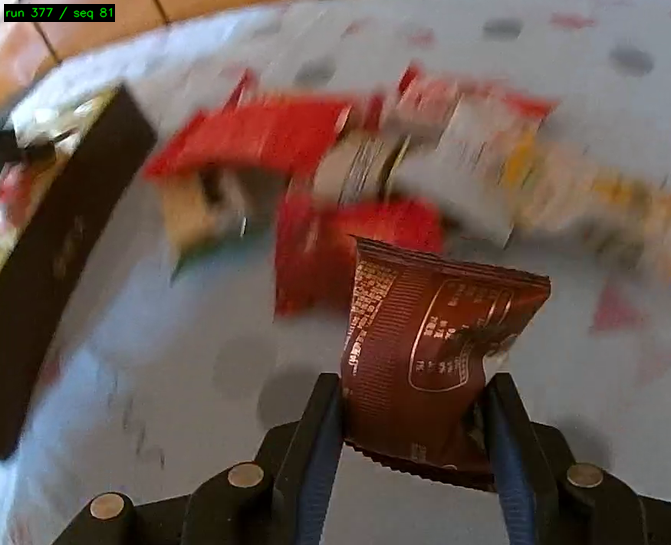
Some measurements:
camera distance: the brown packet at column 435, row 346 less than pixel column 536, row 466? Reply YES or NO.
NO.

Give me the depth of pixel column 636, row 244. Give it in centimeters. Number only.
14.3

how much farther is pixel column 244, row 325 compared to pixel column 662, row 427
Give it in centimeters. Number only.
8.5

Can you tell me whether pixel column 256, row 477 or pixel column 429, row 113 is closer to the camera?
pixel column 256, row 477

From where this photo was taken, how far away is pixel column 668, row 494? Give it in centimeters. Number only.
11.4

